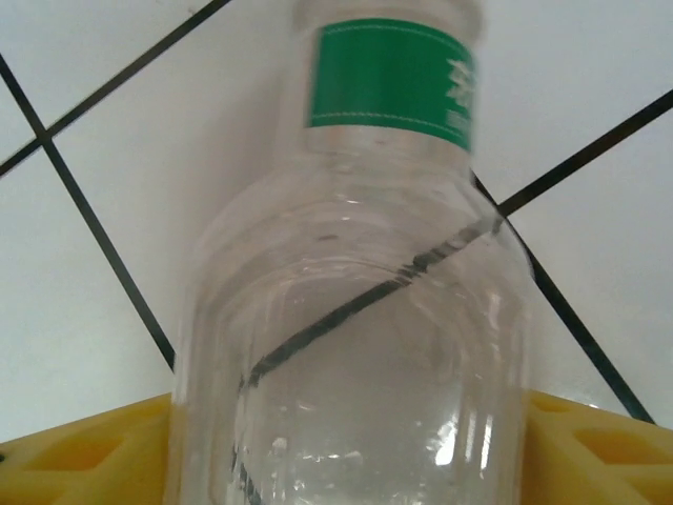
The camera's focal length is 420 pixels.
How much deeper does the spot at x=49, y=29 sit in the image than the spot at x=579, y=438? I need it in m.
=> about 0.065 m
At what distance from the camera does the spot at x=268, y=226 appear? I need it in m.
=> about 0.119 m
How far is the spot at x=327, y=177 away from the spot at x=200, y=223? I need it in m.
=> about 0.040 m
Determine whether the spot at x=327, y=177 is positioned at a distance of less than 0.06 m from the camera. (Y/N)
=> N
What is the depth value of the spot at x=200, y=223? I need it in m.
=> about 0.123 m
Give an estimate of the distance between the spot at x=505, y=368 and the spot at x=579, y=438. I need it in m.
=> about 0.043 m
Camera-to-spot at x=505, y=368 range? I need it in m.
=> about 0.111 m
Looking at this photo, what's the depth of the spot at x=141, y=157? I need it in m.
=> about 0.126 m
